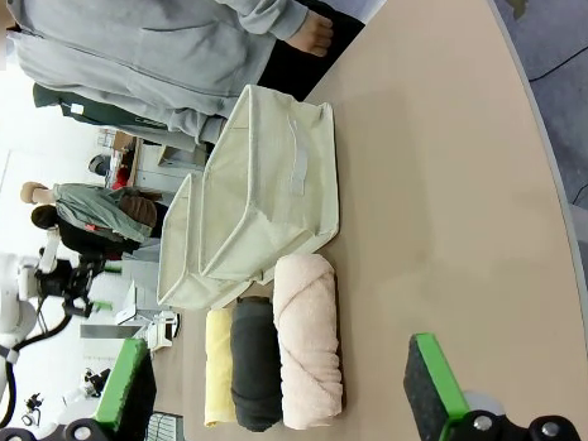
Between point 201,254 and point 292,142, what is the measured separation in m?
0.291

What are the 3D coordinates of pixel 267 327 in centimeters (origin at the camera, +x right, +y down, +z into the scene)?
(-4.0, 16.1, 67.4)

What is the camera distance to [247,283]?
0.866 meters

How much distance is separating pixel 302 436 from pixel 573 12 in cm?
143.4

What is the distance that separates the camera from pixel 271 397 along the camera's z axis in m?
0.621

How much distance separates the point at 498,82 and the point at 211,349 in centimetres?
66.0

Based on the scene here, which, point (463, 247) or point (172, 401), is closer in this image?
point (463, 247)

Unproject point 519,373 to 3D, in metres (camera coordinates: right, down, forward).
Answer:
(0.179, 0.120, 0.319)

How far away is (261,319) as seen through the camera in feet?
2.245

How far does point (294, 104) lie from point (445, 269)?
0.358 metres

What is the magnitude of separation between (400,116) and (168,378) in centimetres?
225.4

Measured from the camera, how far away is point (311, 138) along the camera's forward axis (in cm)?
64.7

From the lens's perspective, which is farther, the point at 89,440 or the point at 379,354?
the point at 379,354

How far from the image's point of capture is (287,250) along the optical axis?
0.650 m

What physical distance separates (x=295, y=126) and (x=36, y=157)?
5.616 meters

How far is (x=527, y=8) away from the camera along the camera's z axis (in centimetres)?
134.1

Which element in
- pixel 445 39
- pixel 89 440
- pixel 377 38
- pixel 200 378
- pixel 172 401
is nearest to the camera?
pixel 89 440

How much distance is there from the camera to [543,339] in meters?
0.306

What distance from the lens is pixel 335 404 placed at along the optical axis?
49.8cm

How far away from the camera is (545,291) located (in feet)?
1.026

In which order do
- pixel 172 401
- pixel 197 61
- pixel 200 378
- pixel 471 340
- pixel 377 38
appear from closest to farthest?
pixel 471 340, pixel 377 38, pixel 197 61, pixel 200 378, pixel 172 401

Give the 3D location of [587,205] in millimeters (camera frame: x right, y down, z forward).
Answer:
(816, -45, 1095)

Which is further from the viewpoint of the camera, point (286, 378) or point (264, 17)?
point (264, 17)
